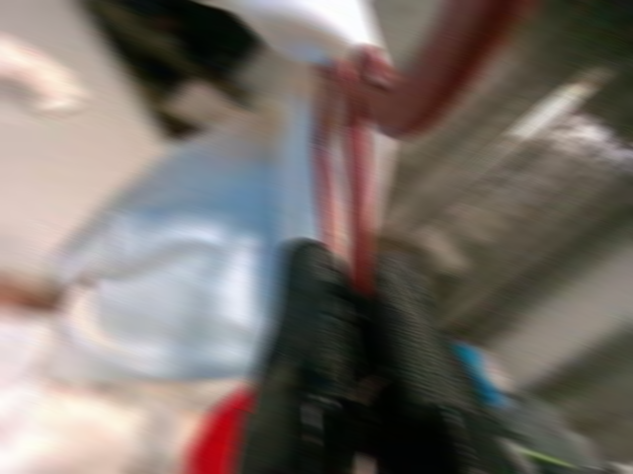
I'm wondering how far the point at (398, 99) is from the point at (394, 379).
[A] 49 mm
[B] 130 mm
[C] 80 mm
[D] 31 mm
A
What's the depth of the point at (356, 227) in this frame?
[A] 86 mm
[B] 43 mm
A
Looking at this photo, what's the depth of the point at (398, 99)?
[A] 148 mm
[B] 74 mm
B
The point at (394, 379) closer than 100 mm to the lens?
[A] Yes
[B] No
A
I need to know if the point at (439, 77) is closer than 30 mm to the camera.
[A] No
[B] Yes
A
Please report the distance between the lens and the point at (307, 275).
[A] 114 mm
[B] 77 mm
B
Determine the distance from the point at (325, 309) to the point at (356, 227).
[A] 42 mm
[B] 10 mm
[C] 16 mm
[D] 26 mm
D
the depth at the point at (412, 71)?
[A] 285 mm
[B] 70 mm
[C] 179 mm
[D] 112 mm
B
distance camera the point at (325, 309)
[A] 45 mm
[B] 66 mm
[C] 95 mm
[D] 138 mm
B
